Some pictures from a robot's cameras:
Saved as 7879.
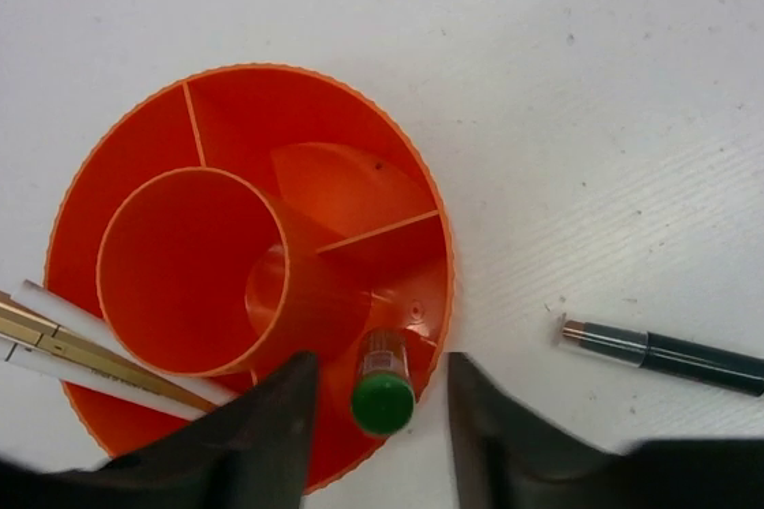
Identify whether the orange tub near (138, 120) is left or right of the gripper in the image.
left

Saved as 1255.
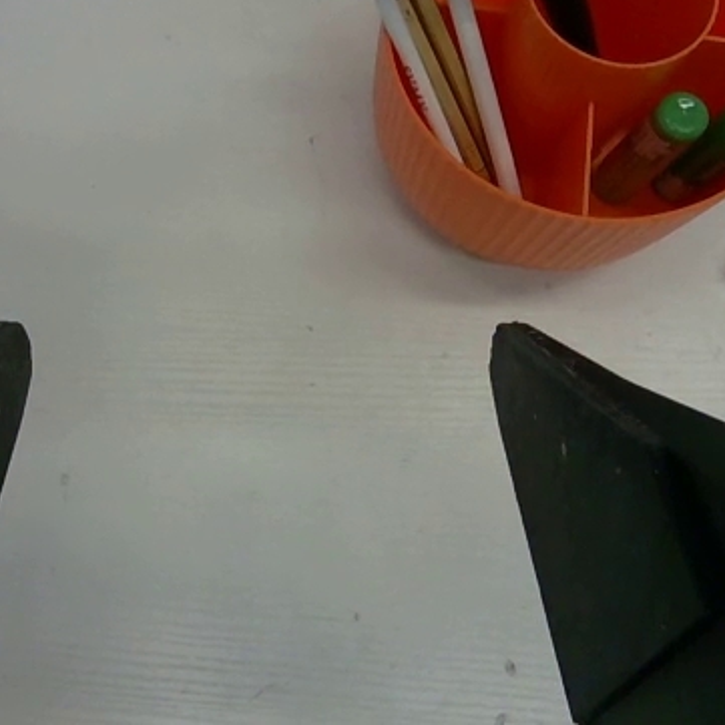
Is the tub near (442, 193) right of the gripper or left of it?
right

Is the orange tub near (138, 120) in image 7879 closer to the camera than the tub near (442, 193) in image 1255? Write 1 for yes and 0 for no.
1

